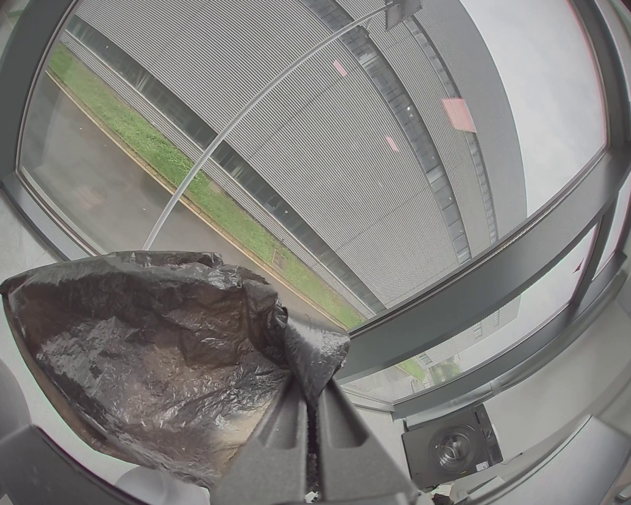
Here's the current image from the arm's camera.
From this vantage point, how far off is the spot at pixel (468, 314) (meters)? 0.516 meters
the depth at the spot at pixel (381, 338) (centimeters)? 66.0 centimeters
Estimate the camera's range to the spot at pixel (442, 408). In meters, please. 1.451 meters
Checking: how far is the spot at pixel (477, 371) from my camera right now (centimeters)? 132.6 centimeters
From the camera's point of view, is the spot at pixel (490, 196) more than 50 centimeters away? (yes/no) yes
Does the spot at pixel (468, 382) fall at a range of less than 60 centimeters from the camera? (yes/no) no
